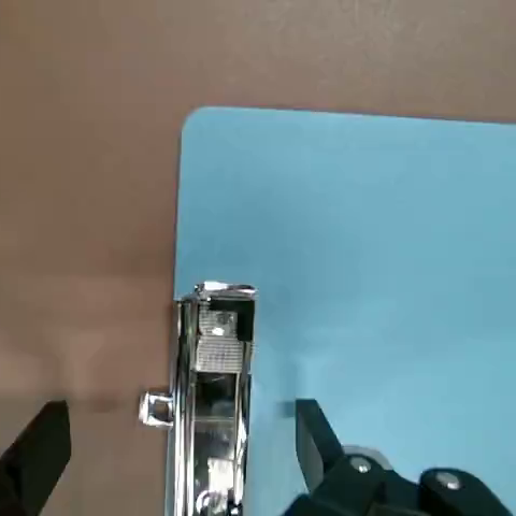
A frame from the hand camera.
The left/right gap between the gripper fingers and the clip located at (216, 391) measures 1.1 cm right.
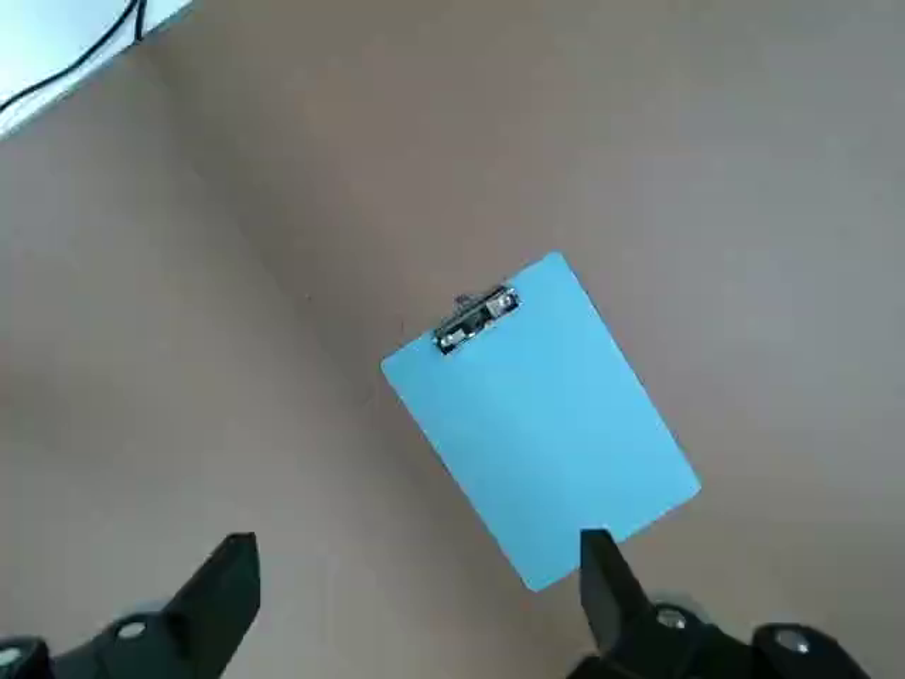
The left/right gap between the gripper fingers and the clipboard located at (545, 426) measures 10.4 cm right.
